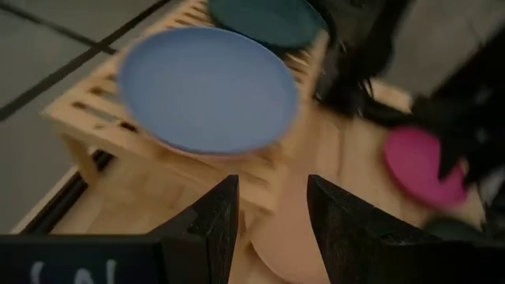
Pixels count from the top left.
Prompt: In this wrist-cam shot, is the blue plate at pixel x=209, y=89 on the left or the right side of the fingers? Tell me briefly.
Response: Pretty sure it's left.

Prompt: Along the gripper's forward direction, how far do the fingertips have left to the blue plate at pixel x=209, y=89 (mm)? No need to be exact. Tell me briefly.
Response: 204 mm from the fingertips.

